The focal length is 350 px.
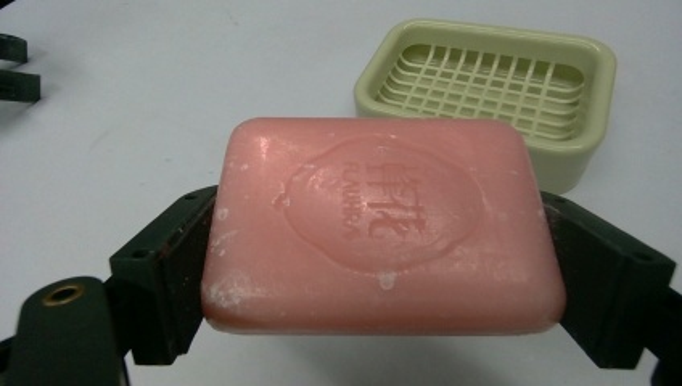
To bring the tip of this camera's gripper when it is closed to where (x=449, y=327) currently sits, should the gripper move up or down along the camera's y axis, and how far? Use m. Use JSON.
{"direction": "down", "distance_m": 0.020}

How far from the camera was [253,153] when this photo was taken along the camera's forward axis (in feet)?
0.27

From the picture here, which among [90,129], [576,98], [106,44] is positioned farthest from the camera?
[106,44]

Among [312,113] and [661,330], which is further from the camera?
[312,113]

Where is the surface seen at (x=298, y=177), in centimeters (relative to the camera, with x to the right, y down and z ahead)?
(-1.0, -0.3, 7.9)

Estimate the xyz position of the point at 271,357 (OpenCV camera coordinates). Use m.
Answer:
(-0.031, 0.074, 0.155)

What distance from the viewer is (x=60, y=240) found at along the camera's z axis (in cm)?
21.2

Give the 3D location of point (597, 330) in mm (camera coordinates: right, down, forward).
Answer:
(50, 27, 68)

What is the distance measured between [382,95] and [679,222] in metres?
0.15

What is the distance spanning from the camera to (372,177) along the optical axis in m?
0.08

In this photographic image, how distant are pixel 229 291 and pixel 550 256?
66mm

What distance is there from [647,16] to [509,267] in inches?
10.51

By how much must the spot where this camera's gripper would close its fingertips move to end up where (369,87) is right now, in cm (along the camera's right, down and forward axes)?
(0.7, -6.5, 8.1)

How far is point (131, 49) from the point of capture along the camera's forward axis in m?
0.32

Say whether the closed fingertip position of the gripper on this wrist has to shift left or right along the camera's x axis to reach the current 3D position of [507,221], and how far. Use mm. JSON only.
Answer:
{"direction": "right", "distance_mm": 27}

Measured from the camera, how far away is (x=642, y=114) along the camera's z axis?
0.19 meters

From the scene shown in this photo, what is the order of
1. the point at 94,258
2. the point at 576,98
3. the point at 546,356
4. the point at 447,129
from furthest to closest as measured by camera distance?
the point at 94,258, the point at 576,98, the point at 546,356, the point at 447,129

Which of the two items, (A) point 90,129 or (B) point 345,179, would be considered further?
(A) point 90,129

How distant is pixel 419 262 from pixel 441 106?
0.15m

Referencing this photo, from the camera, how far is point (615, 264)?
0.06m

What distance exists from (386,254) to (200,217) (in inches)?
1.67

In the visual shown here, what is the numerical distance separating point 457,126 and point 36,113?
0.35 meters

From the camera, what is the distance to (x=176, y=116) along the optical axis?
0.26 m

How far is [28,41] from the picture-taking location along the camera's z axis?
368mm

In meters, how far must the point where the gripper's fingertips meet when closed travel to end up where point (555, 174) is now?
0.10

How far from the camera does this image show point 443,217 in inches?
2.92

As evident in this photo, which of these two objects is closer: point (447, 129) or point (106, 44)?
point (447, 129)
